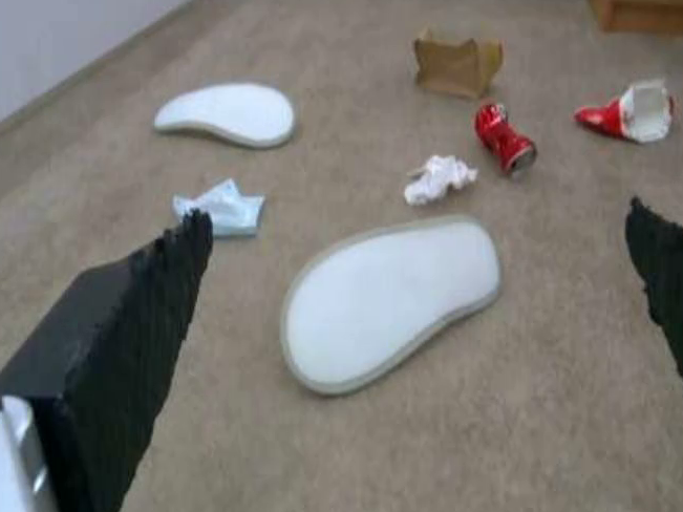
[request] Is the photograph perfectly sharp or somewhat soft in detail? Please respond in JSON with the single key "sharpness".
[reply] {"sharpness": "somewhat soft"}
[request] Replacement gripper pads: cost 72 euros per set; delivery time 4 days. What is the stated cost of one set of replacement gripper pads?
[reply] 72 euros
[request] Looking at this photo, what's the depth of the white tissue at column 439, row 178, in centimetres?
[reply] Roughly 75.2 cm from the viewpoint.
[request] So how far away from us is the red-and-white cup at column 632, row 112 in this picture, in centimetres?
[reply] Close to 83.8 cm.
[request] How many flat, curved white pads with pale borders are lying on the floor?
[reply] There are two flat, curved white pads on the floor.
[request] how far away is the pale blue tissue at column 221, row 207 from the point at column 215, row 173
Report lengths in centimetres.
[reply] roughly 13.5 cm
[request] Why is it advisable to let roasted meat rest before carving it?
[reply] Resting allows the meat to retain more of its juices when it is carved.
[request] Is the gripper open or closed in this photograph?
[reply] It is open.
